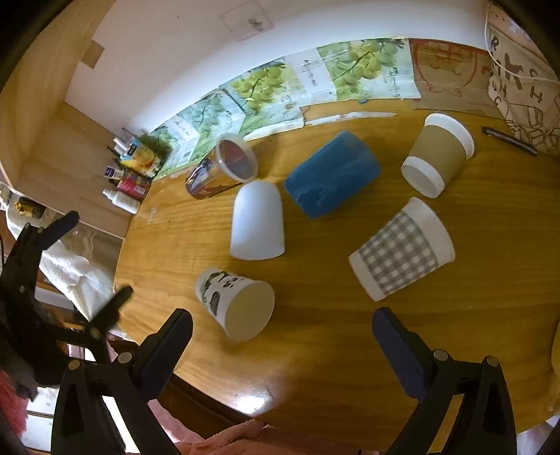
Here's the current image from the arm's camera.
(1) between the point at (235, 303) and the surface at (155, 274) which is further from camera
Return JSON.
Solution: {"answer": "surface at (155, 274)"}
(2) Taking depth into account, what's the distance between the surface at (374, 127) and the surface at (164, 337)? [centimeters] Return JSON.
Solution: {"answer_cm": 34.4}
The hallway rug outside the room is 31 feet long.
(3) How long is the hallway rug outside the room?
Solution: The hallway rug is 31 feet long.
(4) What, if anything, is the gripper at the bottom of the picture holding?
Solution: The gripper is not holding anything.
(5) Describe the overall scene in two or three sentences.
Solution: A wooden table is seen from above with several cups of different colours and patterns lying on it. A leafy green patterned strip runs along the back edge by a white wall, and some small bottles stand at the left. Dark gripper parts reach in from the bottom and left of the view.
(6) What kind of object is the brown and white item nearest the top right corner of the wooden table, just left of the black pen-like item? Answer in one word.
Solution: Cup
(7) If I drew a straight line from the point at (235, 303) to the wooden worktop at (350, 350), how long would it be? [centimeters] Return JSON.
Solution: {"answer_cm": 13.0}
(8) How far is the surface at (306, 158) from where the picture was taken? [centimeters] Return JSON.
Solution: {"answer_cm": 30.4}
